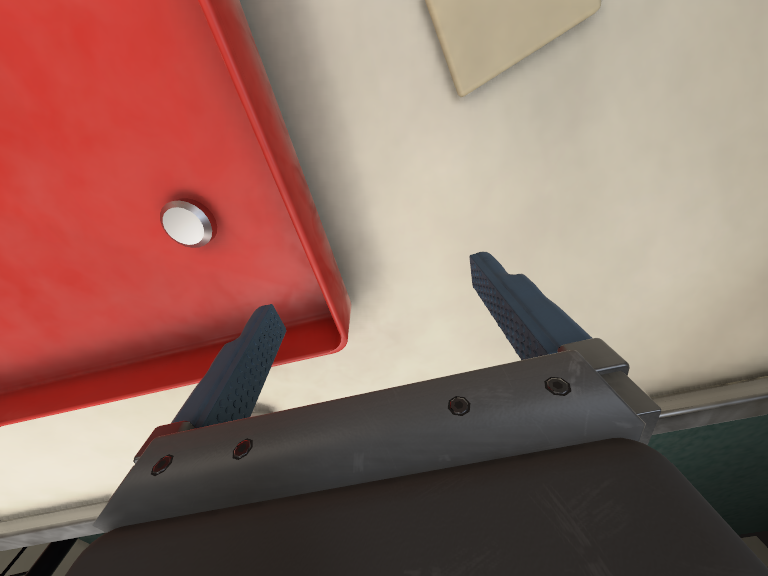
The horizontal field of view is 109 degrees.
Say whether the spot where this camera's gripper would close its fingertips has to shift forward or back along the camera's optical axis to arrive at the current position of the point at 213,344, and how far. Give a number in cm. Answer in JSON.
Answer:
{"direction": "forward", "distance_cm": 14.3}

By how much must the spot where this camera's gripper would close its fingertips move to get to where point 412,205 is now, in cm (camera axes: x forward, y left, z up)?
(8.7, -3.2, 7.7)

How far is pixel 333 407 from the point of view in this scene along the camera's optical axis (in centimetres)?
6.7

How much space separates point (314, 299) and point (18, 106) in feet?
0.806

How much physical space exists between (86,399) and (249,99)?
0.328 m

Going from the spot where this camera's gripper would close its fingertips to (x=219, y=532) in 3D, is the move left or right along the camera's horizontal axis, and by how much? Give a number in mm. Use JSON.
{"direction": "left", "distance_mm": 23}

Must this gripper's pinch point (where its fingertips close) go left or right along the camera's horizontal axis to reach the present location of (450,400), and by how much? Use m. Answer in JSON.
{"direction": "right", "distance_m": 0.021}

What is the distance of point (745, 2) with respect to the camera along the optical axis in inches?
7.25

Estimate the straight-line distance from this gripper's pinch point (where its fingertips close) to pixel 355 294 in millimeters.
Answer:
133

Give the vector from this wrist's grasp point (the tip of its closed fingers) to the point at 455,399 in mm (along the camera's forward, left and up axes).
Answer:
(-94, -22, -21)

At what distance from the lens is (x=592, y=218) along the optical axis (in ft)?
0.837

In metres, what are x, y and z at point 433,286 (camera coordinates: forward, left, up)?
(0.284, -0.051, 0.002)

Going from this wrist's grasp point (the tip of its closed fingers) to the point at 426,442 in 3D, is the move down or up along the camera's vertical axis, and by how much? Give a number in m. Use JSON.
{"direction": "down", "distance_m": 0.027}

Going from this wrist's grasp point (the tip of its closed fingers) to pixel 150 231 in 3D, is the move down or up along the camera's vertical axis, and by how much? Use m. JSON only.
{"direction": "up", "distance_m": 0.053}

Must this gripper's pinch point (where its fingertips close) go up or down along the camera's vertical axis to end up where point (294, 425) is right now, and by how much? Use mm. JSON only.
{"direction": "down", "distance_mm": 29}

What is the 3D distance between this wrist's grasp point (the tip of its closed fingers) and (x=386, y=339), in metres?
0.172

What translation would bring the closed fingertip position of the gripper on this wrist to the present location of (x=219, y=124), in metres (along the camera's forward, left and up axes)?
(0.046, 0.114, 0.123)

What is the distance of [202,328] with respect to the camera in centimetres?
29.1

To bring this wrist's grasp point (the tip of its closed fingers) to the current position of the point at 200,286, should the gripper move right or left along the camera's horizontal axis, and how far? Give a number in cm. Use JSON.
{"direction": "left", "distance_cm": 17.2}

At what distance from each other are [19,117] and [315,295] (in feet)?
0.795
